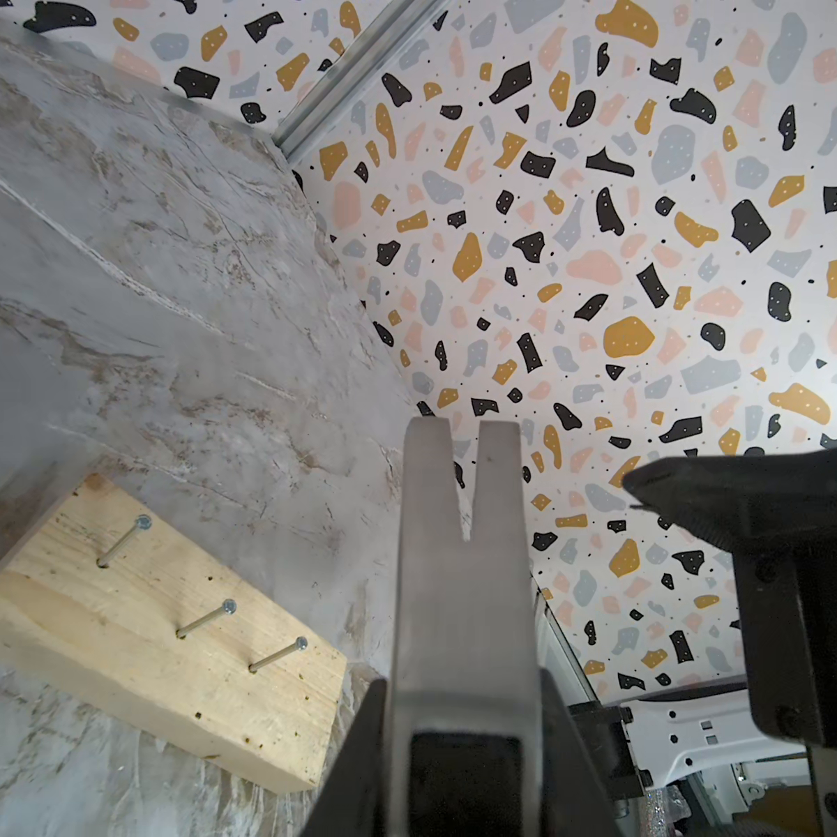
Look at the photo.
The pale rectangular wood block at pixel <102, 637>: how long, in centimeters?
20.2 cm
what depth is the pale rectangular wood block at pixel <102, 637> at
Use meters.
0.219 m
